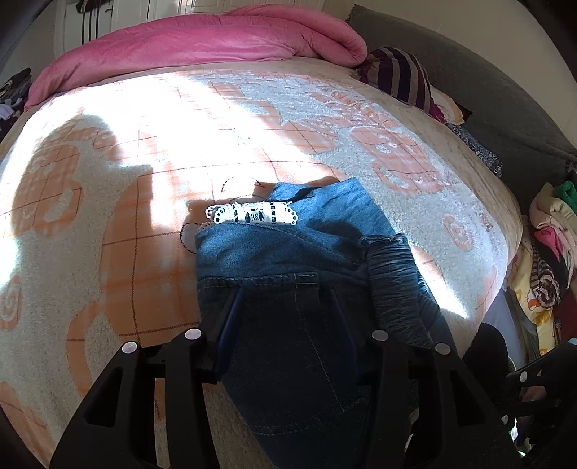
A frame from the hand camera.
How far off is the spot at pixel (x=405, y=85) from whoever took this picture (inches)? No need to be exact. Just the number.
29
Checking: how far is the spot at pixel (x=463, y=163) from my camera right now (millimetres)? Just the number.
522
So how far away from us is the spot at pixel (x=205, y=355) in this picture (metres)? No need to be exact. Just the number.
0.06
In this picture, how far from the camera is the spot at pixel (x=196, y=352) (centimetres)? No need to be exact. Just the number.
6
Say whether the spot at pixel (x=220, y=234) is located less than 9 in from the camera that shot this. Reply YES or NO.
YES
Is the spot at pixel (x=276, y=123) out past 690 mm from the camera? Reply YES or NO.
NO
